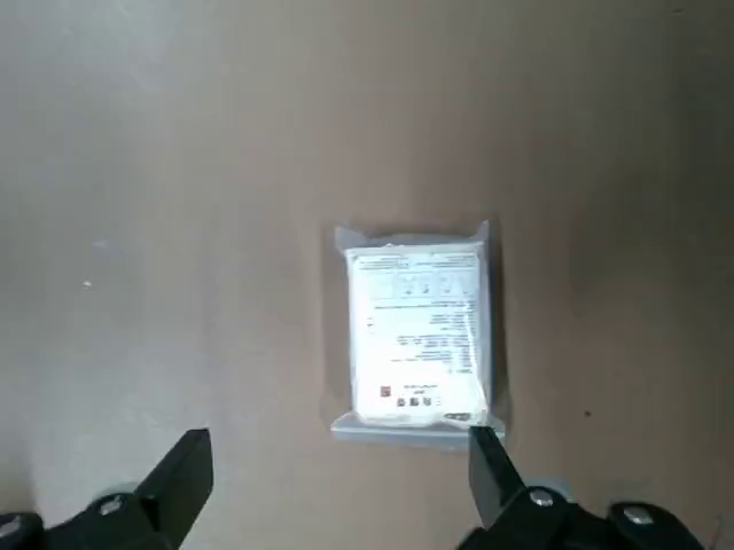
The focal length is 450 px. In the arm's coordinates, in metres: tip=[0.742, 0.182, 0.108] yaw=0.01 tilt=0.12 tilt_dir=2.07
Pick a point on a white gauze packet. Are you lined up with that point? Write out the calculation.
White gauze packet: pixel (419, 287)
Where the gripper would land: (361, 377)
Offset right in the image: about 0.030 m
Offset up in the image: about 0.048 m
Image right, in the arm's axes = (cos(yaw), sin(yaw)) = (cos(0.01), sin(0.01)) = (1.000, 0.010)
Image up, in the arm's axes = (-sin(yaw), cos(yaw)) = (-0.010, 1.000)
Move = offset right * image right + offset up * image up = 0.030 * (1.000, 0.010) + 0.048 * (-0.010, 1.000) = (0.030, 0.048) m
Goal = tip + move = (0.742, 0.182) + (0.030, 0.048) = (0.772, 0.230) m
Distance to move = sqrt(0.030^2 + 0.048^2) = 0.057 m
Lined up (within 0.02 m)? 0.057 >= 0.02, so no
